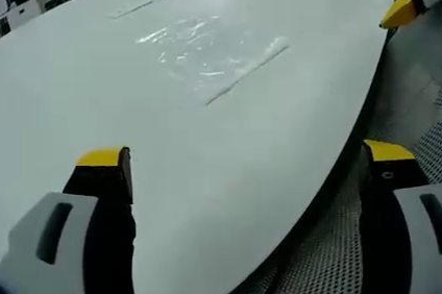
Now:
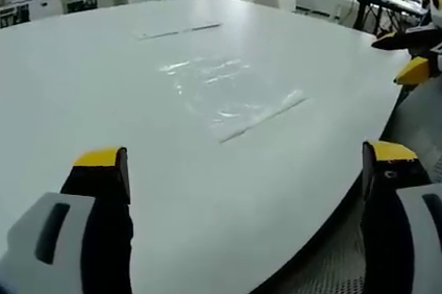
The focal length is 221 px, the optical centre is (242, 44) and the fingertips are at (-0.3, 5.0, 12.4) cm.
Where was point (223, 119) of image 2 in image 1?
[207, 79]
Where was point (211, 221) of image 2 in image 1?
[209, 192]
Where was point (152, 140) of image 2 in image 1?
[141, 117]
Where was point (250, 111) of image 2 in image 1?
[234, 66]
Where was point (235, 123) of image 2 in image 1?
[220, 81]
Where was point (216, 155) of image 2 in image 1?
[204, 119]
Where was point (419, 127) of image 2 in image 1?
[414, 63]
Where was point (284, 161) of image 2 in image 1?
[275, 113]
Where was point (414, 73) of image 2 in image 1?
[399, 15]
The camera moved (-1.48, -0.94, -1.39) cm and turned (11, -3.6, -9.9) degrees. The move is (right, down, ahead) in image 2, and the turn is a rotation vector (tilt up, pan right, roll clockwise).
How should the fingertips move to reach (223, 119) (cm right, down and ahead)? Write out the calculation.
Same point in image 1: (207, 79)
Lens distortion: small
With the camera's turn undone = (207, 79) rotated by (-11, 3.6, 9.9) degrees = (210, 118)
Disparity in x = 210 - 223 = -13 px
Pixels from centre = 210 - 242 = -32 px
Depth = (focal length × move right - pixels from centre × move ahead) / disparity = (221 × (-1.48) - (-32) × (-1.39)) / (-13) = (-327.08 - 44.48) / (-13) = -371.56 / (-13) = 28.6 cm
Right of the camera ≈ -2.6 cm
Down from the camera ≈ 10.0 cm
Offset = (right, down, depth) - fingertips = (-2.6, 10.0, 28.6) - (-0.3, 5.0, 12.4) = (-2.3, 5.0, 16.2) cm
Between the fingers? no
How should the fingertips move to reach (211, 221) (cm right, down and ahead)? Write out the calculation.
Same point in image 1: (209, 192)
Lens distortion: too large to triangulate
Depth by eye ≈ 14.7 cm
Right of the camera ≈ -2.8 cm
Down from the camera ≈ 15.6 cm
Offset = (right, down, depth) - fingertips = (-2.8, 15.6, 14.7) - (-0.3, 5.0, 12.4) = (-2.5, 10.6, 2.3) cm
Between the fingers? no
